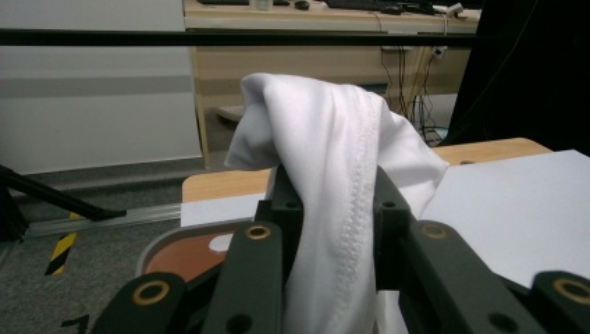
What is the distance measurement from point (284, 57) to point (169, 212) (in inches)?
34.02

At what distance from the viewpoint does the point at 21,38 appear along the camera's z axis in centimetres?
83.4

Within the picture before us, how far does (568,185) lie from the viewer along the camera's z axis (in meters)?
0.533

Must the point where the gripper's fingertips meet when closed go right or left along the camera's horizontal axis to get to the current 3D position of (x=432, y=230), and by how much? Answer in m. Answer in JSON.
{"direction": "right", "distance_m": 0.023}

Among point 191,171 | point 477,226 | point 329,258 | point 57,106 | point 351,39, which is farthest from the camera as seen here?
point 191,171

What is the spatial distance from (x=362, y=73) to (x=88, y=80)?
122.8cm

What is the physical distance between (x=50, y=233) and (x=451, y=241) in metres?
1.532

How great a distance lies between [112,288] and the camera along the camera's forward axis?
1011mm

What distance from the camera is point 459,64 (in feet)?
5.456

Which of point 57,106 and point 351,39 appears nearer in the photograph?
point 351,39

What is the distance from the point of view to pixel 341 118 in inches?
3.76

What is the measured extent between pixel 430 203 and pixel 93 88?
1330 millimetres

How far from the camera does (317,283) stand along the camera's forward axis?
79mm

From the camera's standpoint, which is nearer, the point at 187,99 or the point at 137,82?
the point at 137,82

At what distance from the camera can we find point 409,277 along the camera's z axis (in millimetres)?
75

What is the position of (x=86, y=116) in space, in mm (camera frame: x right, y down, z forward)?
(-883, -217, 1271)

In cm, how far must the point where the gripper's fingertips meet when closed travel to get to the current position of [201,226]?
19.3

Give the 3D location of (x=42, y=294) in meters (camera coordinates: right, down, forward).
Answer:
(-0.829, 0.417, 0.984)

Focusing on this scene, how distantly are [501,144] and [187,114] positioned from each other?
1216mm

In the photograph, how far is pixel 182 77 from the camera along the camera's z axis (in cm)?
129.6

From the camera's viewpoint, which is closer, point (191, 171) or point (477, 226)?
point (477, 226)

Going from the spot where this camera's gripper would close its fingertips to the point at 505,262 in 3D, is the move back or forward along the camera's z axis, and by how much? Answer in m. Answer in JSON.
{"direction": "forward", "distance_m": 0.266}

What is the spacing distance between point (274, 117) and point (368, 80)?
159.7 cm

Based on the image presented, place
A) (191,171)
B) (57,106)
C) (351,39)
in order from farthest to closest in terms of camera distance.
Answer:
(191,171)
(57,106)
(351,39)

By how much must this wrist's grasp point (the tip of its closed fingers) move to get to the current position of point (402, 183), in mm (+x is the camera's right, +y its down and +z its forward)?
(34, -1, 10)

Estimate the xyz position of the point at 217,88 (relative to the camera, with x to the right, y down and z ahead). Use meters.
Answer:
(-0.358, -0.365, 1.395)

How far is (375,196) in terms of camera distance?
0.085 metres
